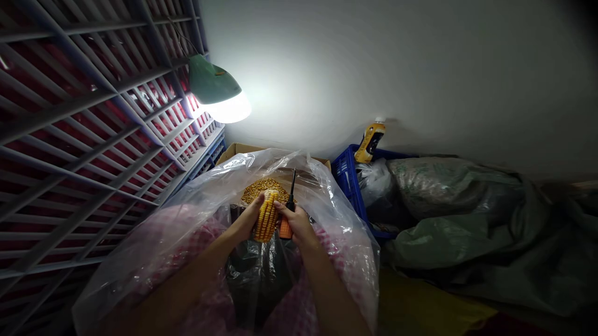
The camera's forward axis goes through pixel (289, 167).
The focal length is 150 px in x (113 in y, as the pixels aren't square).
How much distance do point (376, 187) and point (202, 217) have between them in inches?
20.92

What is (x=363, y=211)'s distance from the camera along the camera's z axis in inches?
16.71

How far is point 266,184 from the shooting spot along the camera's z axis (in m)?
0.734

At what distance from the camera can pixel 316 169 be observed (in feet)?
1.518

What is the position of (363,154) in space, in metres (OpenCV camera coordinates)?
(0.284, -0.068, 0.560)

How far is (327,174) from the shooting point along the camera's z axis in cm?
42.2

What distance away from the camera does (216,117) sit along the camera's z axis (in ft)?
1.173

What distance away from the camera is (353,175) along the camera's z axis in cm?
51.7

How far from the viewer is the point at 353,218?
0.313 metres

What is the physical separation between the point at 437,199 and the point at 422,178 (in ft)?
0.298

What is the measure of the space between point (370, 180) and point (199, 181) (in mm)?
534

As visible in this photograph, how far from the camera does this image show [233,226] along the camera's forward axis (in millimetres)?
269

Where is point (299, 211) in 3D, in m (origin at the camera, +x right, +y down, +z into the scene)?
(0.023, 0.126, 0.319)

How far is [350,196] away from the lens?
50.2 cm

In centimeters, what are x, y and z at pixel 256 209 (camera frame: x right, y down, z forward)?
(-6.2, 10.4, 27.7)
